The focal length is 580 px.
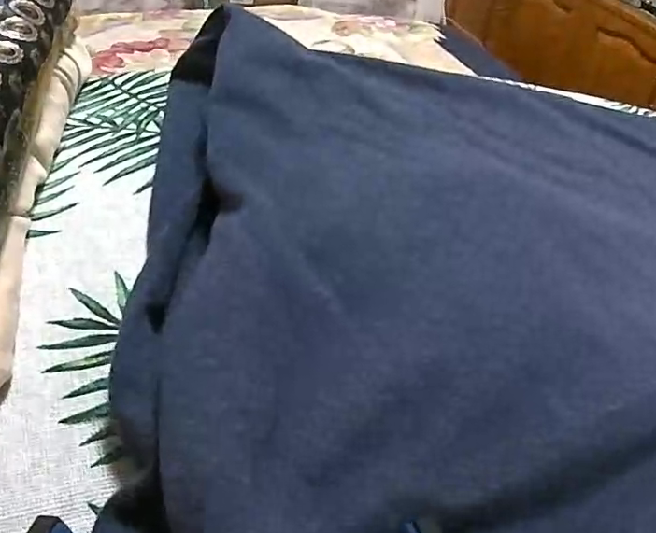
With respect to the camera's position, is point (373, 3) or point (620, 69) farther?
point (373, 3)

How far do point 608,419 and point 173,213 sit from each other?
135mm

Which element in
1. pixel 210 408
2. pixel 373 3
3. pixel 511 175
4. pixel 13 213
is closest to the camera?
pixel 210 408

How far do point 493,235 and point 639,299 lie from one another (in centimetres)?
5.8

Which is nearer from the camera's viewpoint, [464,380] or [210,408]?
[210,408]

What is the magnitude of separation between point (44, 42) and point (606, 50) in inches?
66.66

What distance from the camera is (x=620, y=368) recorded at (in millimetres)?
143

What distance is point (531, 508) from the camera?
0.114 metres

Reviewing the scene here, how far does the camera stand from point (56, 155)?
0.705 feet

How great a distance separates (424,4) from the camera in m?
2.066

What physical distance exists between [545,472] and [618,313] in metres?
0.072

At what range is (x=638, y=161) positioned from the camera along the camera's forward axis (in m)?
0.306

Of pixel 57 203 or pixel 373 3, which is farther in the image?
pixel 373 3

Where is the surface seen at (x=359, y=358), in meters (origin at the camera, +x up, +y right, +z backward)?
(-0.021, 0.007, -0.131)

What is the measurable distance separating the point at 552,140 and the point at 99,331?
0.239m

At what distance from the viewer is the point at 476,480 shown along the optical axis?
115mm

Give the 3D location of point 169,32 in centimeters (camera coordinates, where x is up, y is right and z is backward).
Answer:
(51.1, -30.9, -112.7)

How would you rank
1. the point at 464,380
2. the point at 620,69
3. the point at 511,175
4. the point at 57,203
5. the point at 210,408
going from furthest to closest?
1. the point at 620,69
2. the point at 511,175
3. the point at 57,203
4. the point at 464,380
5. the point at 210,408

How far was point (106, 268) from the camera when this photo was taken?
0.169 metres

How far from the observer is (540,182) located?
0.224 m

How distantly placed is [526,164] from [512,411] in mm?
145

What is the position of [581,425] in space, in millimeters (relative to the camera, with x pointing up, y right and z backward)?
(-35, 62, -127)

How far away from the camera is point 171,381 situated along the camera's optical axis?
0.108m
